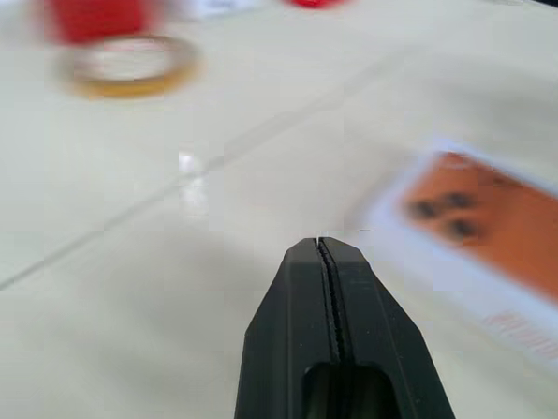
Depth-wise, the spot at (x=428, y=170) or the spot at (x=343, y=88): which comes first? The spot at (x=428, y=170).
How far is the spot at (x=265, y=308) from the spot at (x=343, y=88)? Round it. 29 cm.
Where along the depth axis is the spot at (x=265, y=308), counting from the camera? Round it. 7 cm.
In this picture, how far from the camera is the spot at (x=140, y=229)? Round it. 21 cm.
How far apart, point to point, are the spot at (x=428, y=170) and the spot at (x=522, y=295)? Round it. 8 cm.
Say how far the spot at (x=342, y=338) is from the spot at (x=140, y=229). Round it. 17 cm.
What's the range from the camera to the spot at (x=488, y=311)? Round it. 17 cm.
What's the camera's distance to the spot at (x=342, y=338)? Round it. 6 cm.
